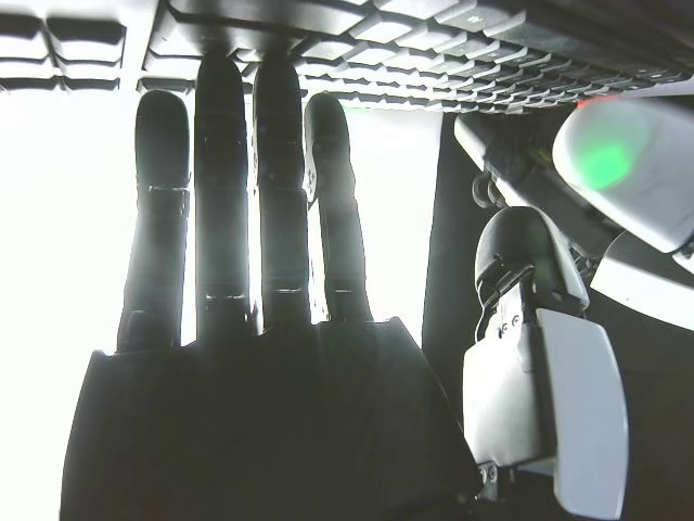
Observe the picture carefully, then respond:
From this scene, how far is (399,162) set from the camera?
453 millimetres

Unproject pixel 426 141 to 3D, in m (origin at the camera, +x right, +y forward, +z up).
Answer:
(0.105, 0.464, 0.186)

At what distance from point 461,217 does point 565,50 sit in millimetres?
399

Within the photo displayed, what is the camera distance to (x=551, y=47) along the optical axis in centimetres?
13.0

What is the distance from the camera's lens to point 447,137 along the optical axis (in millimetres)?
476

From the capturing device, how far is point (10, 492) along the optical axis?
33.8 cm

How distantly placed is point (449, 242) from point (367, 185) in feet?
0.550

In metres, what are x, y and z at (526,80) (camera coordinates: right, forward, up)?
(0.095, 0.178, 0.106)

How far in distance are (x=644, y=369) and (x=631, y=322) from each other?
0.103m

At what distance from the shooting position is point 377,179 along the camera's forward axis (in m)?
0.444

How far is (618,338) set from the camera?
0.640 m

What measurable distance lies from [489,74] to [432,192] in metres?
0.332

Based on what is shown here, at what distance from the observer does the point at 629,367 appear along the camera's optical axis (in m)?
0.647

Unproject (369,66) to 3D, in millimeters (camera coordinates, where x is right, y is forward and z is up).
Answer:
(8, 138, 87)

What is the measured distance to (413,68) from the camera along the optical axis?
147mm

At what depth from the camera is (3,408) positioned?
1.051 feet
